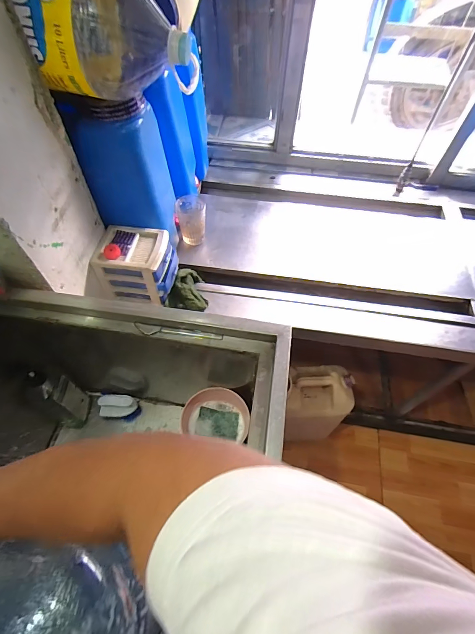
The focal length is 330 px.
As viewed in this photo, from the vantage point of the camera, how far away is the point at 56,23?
502 millimetres

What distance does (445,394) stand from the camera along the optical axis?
1.369 meters

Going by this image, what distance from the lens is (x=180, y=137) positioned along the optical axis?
0.892 m

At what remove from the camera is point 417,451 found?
124.7 centimetres

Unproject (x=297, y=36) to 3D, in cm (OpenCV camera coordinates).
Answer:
(17.5, -81.8, 96.9)

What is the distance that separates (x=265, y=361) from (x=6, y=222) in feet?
1.564

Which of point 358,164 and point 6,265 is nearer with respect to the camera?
point 6,265

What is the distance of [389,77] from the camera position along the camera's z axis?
6.078 feet

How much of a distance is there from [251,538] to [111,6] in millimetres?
888

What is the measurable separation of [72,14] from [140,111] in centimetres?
20.1

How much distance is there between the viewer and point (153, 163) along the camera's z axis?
2.528ft

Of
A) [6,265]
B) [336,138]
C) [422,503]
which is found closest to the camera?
[6,265]

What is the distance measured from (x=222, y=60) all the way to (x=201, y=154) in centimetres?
54.7

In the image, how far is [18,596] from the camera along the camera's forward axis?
378 millimetres

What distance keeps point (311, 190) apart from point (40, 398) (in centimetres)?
110.4

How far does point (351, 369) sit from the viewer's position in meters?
1.453

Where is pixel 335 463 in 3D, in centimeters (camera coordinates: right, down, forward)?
(36.6, 55.1, 123.9)

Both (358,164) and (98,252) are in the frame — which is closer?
(98,252)

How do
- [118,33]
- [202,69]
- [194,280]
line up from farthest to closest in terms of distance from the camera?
[202,69] > [194,280] > [118,33]

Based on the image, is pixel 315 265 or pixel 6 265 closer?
pixel 6 265

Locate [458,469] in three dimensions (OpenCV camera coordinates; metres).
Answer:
(0.807, 0.557, 1.215)

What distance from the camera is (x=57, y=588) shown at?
0.392m

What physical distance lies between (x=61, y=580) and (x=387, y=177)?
1.345 meters
